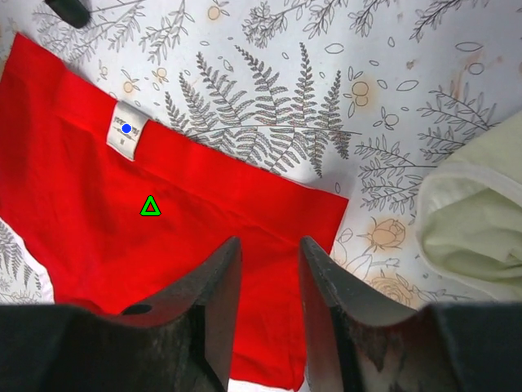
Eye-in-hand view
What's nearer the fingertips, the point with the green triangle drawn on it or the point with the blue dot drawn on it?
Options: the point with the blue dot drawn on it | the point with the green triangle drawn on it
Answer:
the point with the green triangle drawn on it
